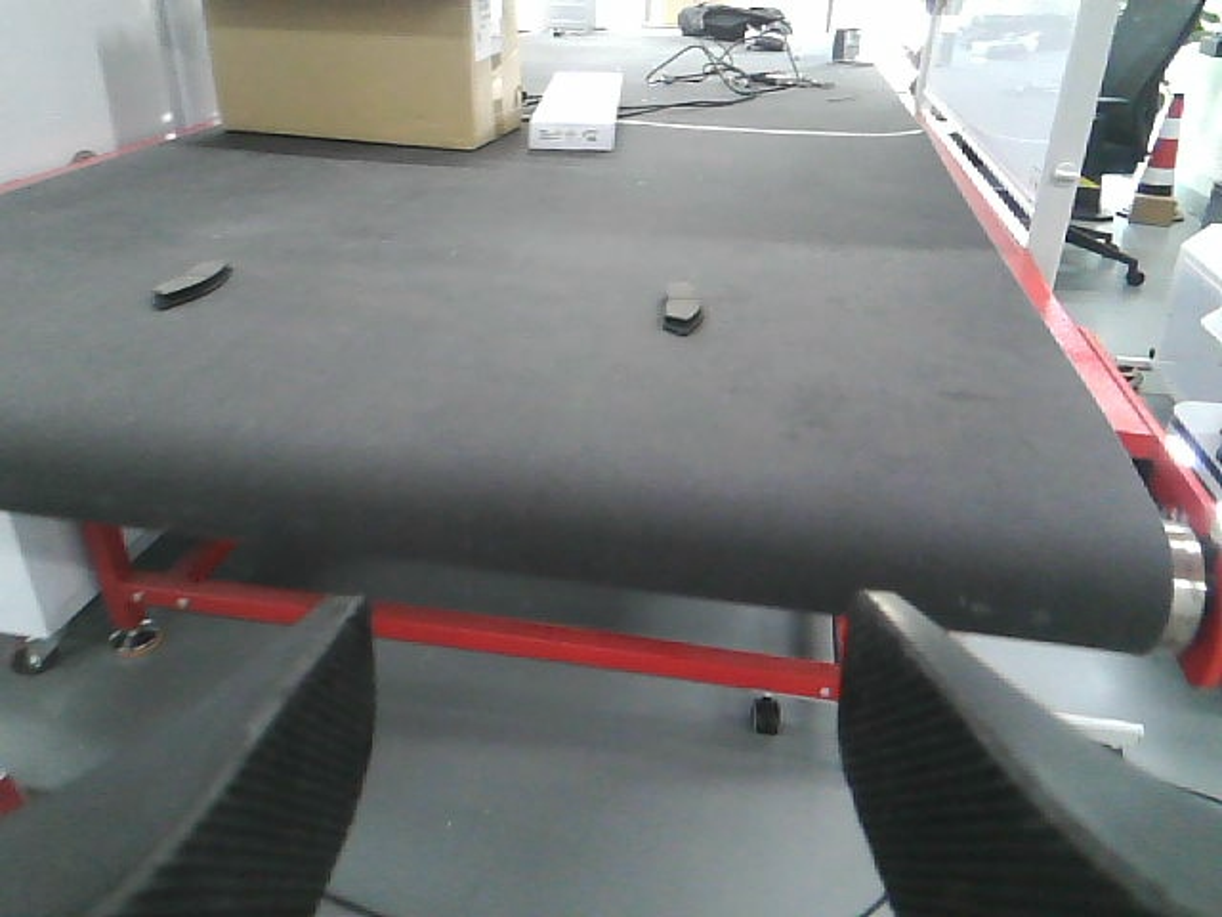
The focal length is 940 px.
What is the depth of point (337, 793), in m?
0.103
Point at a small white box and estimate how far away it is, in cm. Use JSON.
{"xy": [577, 113], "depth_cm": 164.2}
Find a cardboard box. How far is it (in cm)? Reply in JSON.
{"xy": [363, 69], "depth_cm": 153.7}
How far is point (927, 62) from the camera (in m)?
2.086
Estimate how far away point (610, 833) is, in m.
1.212
